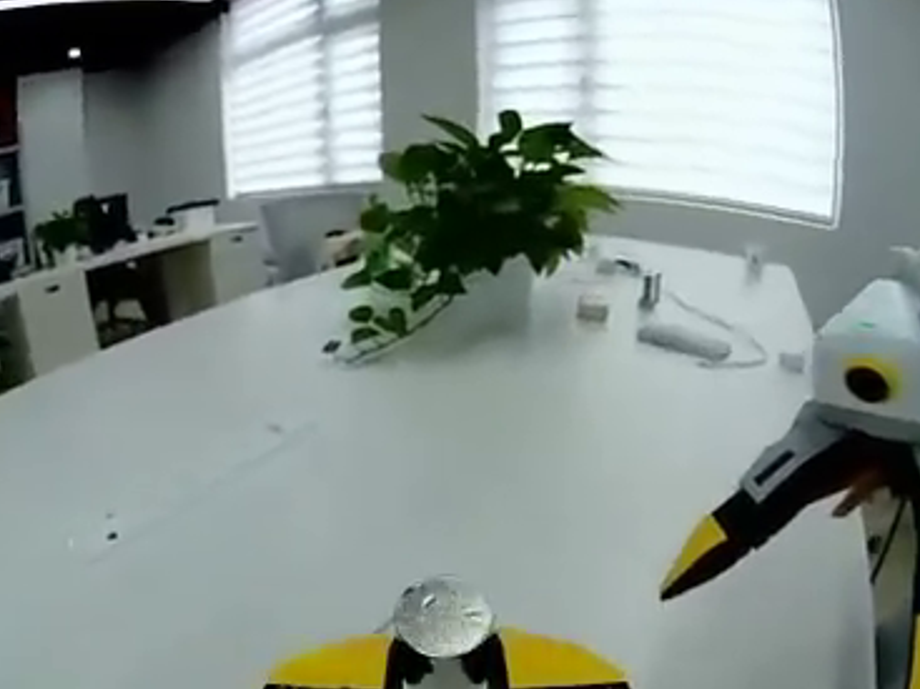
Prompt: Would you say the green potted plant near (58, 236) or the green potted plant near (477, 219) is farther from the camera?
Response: green potted plant near (58, 236)

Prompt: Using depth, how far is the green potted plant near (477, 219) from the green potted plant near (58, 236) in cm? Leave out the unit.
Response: 295.6

